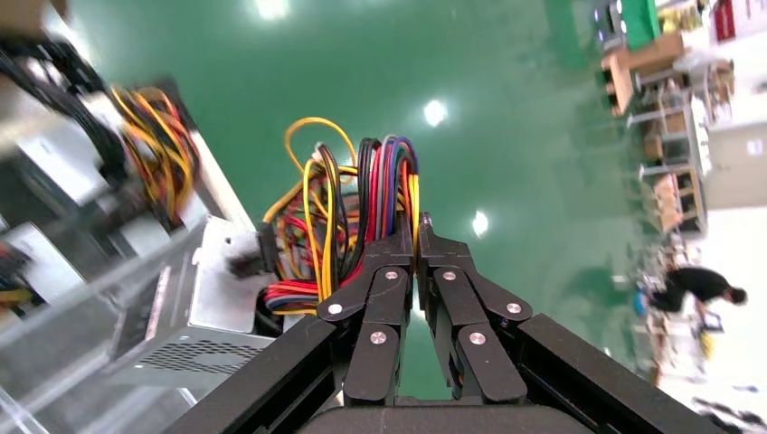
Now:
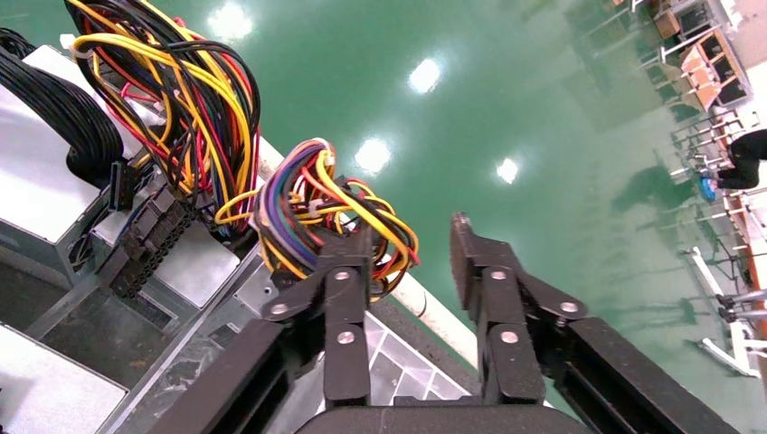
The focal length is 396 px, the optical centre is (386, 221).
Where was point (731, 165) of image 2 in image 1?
[665, 290]
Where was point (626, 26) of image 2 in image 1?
[619, 136]
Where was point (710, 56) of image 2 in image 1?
[680, 188]
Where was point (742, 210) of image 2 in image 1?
[662, 332]
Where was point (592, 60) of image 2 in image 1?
[583, 154]
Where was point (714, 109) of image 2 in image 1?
[671, 235]
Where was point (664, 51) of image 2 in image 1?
[643, 169]
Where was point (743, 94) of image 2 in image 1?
[698, 230]
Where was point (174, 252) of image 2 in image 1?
[139, 217]
